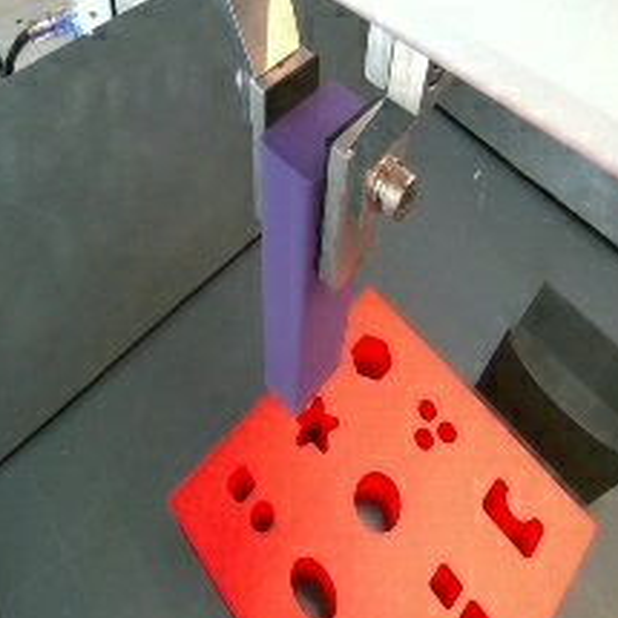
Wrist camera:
the spot at pixel (168, 240) camera distance: 18 inches
the spot at pixel (403, 309) distance from lens: 19 inches
straight-line distance the spot at pixel (372, 148) to the spot at pixel (219, 251): 15 inches
excess range of the spot at pixel (386, 515) relative to the spot at pixel (372, 148): 10 inches
range the spot at pixel (392, 481) to the spot at pixel (403, 309): 7 inches
the spot at pixel (392, 481) depth estimate: 14 inches
the spot at pixel (538, 541) depth (from camera): 13 inches
